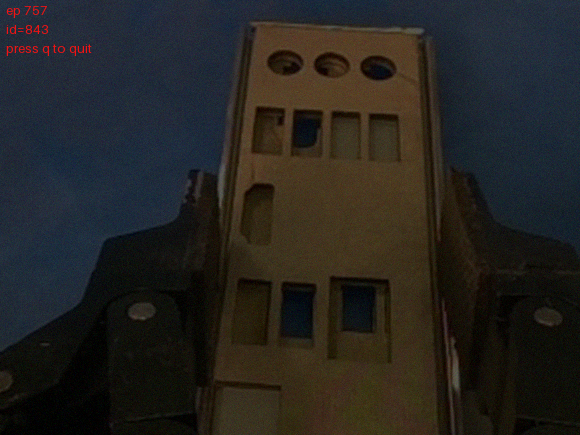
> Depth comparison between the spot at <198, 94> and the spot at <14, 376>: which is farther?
the spot at <198, 94>
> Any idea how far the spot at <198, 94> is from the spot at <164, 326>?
12.3 cm
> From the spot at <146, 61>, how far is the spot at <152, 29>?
1.3 cm
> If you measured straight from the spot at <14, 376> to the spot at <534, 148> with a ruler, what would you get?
15.2 cm
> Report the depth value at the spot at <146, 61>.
23.8 cm
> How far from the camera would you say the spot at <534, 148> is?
22.1 cm
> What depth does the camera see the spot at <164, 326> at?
11.6 cm
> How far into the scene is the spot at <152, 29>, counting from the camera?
24.6 cm
